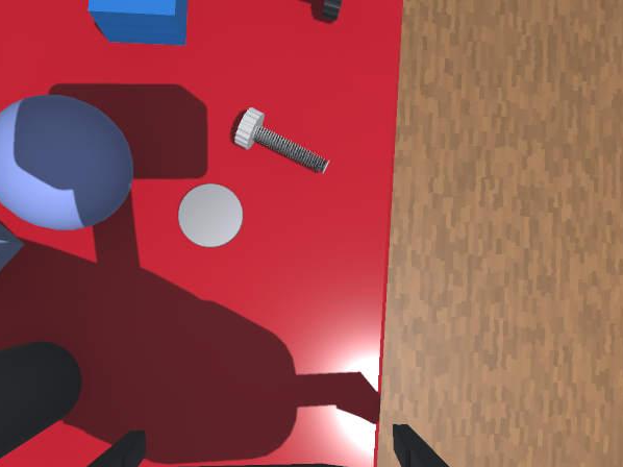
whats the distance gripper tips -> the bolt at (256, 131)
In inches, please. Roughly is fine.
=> 4 inches
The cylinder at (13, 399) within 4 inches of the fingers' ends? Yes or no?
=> yes
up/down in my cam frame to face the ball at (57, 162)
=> up
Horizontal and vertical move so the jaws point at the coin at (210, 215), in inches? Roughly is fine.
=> 1 inch left and 3 inches up
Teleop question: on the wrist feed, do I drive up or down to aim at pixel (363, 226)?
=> up
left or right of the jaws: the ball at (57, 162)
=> left
